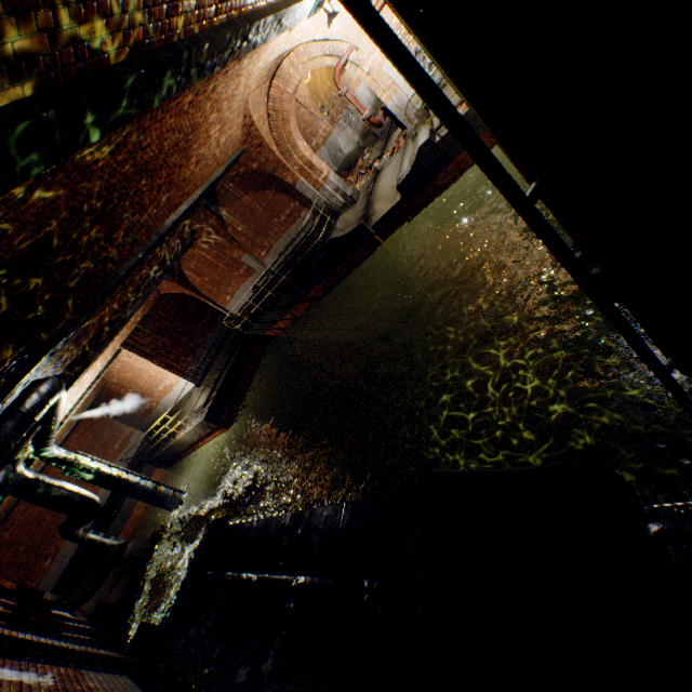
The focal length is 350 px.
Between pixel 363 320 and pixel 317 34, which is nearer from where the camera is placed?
pixel 317 34

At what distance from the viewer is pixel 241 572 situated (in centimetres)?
553

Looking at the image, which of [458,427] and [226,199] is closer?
[458,427]

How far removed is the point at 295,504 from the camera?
15.1m

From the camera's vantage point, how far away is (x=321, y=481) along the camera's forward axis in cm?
1452

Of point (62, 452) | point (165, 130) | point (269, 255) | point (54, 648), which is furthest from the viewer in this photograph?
point (269, 255)

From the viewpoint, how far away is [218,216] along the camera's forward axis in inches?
616

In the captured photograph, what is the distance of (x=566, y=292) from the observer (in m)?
9.95

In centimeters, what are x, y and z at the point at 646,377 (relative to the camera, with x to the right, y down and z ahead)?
(644, 68, 742)

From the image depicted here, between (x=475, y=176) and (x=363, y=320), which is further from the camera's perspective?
(x=363, y=320)

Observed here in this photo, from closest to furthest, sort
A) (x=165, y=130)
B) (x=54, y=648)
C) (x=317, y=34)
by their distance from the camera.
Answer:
1. (x=54, y=648)
2. (x=165, y=130)
3. (x=317, y=34)

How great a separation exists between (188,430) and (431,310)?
12.2 m

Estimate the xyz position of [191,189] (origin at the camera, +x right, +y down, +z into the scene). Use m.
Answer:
(-4.17, -4.23, 9.36)

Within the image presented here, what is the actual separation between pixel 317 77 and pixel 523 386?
1669 centimetres

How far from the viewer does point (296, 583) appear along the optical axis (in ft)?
13.7

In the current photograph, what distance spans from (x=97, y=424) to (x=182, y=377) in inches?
404

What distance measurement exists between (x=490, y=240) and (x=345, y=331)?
7.43m

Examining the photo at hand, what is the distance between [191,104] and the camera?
616cm

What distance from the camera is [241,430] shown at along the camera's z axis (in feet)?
51.5

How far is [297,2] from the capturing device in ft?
21.9

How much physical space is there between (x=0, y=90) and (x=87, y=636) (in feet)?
35.8

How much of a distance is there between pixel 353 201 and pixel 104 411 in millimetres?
20795

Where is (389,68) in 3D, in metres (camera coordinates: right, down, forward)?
(1.31, -8.32, 10.38)
